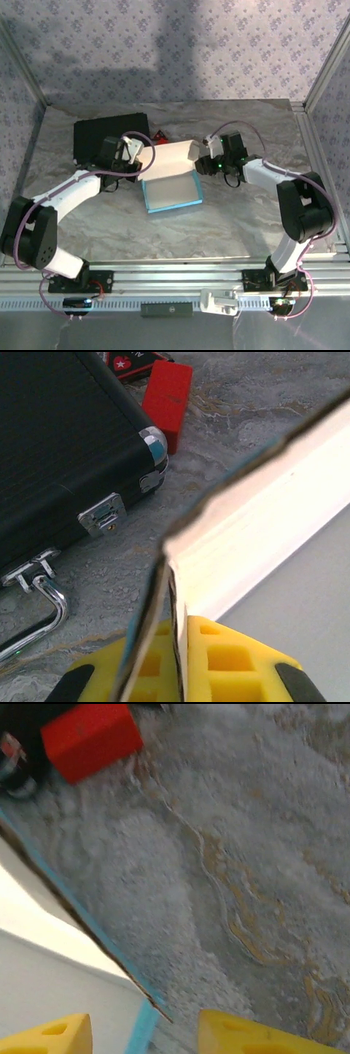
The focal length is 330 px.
<question>Which way, up or down in its own camera frame, should the end effector shift to point directly at the red block seen at [89, 738]?</question>
<answer>up</answer>
<question>remaining TCP advance to the red block seen at [89, 738]?</question>
<answer>approximately 6.4 inches</answer>
<question>distance left right from fingers to the red block seen at [89, 738]?</question>
<answer>left by 1.3 inches</answer>
